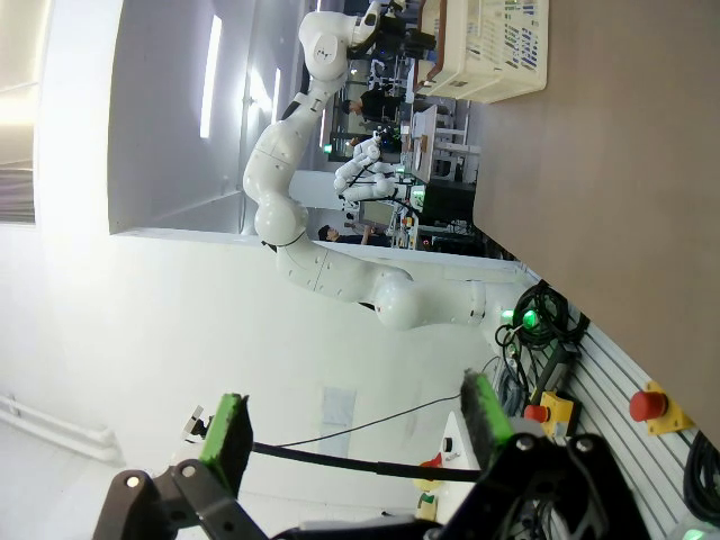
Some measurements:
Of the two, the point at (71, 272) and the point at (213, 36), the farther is the point at (213, 36).
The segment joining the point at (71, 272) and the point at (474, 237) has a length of 299 cm.
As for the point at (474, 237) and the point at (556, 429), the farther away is the point at (474, 237).
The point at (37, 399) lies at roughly 220 cm from the camera.
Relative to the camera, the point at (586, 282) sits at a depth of 50 cm.
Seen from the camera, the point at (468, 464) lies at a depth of 99 cm.
